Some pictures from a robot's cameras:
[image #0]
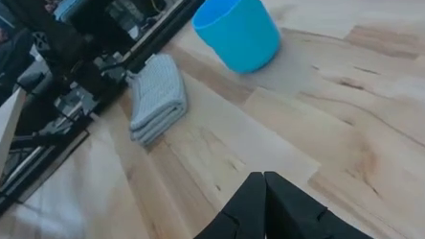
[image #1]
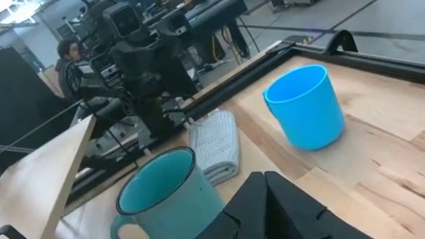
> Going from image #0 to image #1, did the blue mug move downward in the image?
Yes
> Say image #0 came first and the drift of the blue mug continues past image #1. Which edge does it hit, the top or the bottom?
The bottom
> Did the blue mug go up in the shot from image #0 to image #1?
No
